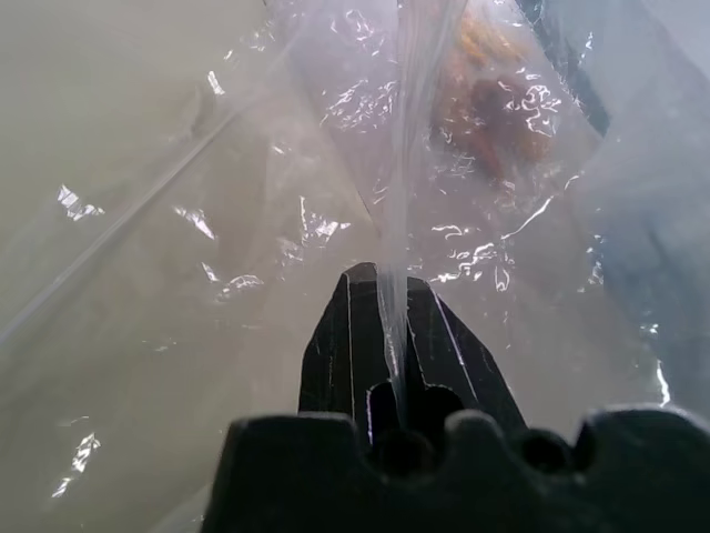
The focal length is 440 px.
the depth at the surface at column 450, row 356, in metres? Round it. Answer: 0.07
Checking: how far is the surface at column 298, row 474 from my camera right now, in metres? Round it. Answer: 0.05
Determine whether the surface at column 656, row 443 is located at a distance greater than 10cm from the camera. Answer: no
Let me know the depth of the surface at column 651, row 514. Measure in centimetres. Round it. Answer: 5
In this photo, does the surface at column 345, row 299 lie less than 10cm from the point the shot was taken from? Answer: yes
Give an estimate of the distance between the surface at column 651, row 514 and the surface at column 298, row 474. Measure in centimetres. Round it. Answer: 4
